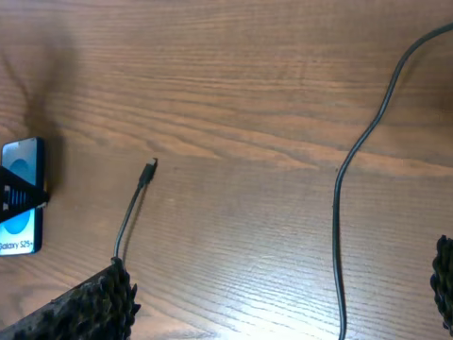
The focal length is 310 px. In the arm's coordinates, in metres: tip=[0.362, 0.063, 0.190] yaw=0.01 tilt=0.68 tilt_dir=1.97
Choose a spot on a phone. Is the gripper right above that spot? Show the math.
Phone: at (20, 229)
Spot straight below the gripper: (336, 247)
Offset right in the picture ~ -0.405 m
Offset up in the picture ~ 0.013 m
Picture right, in the arm's axes = (cos(yaw), sin(yaw)) = (cos(0.01), sin(0.01)) = (1.000, 0.010)
Picture up, in the arm's axes = (-sin(yaw), cos(yaw)) = (-0.010, 1.000)
Move = offset right * picture right + offset up * picture up = -0.405 * (1.000, 0.010) + 0.013 * (-0.010, 1.000) = (-0.405, 0.009) m
New position = tip + move = (0.362, 0.063) + (-0.405, 0.009) = (-0.043, 0.072) m
Distance to move = sqrt((-0.405)**2 + 0.009**2) = 0.405 m
Lined up (within 0.02 m)? 0.405 >= 0.02, so no
